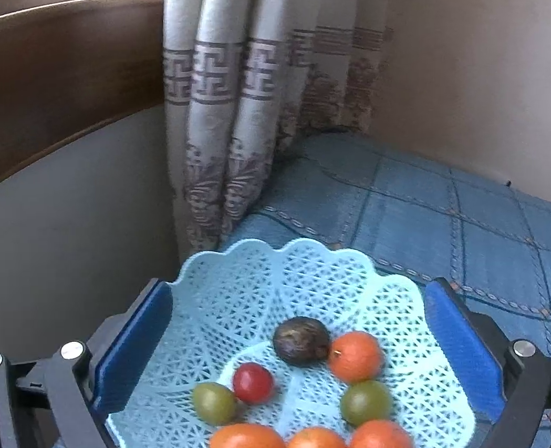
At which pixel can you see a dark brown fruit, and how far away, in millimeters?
(302,341), 214 millimeters

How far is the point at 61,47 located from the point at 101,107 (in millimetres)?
69

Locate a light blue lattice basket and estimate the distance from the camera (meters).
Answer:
(247, 285), 0.246 meters

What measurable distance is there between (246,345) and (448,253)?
0.24 m

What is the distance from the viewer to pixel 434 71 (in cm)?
91.8

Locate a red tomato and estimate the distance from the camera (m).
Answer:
(253,383), 0.189 m

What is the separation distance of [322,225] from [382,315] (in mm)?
131

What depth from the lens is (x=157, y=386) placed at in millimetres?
179

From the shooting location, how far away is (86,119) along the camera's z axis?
0.754 ft

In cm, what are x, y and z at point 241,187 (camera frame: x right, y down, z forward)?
(-3.1, -3.3, 29.7)

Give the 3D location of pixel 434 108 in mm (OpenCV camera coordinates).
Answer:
(558, -397, 986)

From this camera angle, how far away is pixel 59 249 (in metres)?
0.24

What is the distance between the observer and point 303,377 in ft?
0.71

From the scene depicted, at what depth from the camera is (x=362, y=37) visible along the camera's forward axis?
61.2 cm

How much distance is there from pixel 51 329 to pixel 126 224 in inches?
5.42

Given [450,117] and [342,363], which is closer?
[342,363]

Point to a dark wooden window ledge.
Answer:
(10, 69)

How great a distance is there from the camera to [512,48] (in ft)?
2.44

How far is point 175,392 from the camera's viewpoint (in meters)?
0.19

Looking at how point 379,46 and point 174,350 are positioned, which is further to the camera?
point 379,46

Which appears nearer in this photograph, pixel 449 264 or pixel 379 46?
pixel 449 264

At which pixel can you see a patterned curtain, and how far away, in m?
(247, 59), 0.232 m
